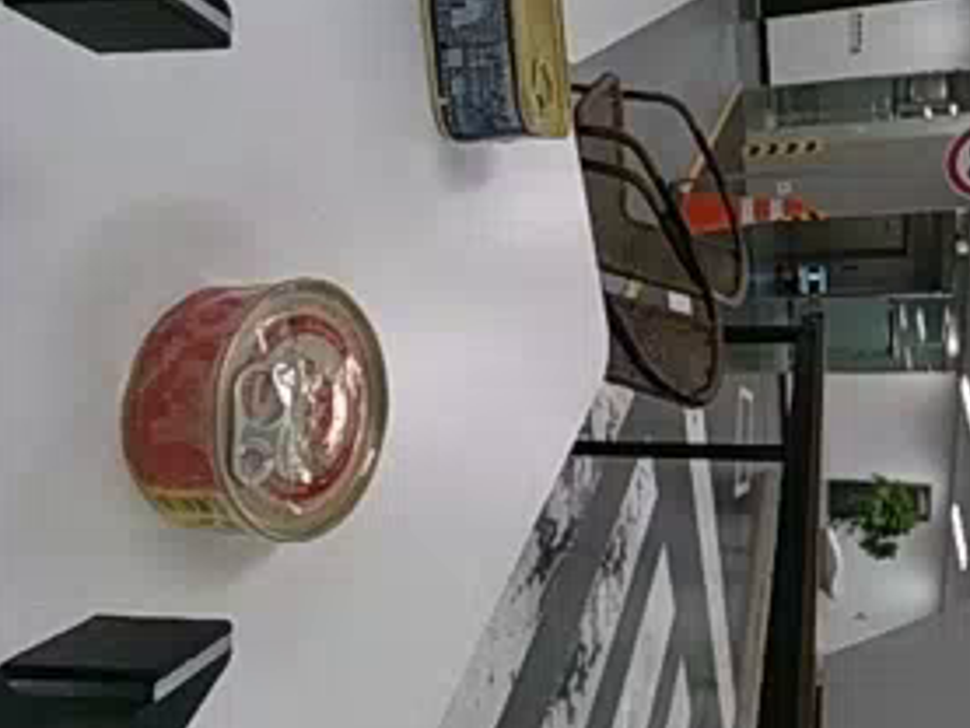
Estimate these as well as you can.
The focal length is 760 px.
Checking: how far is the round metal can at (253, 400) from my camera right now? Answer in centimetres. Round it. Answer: 20
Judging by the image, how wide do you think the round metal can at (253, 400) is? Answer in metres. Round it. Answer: 0.08
